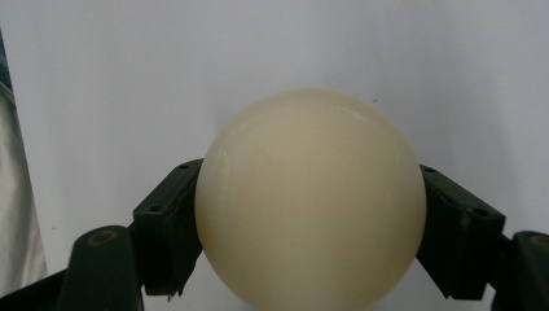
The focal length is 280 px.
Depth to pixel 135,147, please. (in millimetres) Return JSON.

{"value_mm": 130}

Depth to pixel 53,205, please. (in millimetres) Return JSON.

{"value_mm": 130}

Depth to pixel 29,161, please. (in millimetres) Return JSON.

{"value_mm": 132}

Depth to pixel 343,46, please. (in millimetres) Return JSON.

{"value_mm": 126}

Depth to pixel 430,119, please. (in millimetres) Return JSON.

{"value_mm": 124}

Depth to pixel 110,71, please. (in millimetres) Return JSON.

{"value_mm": 132}

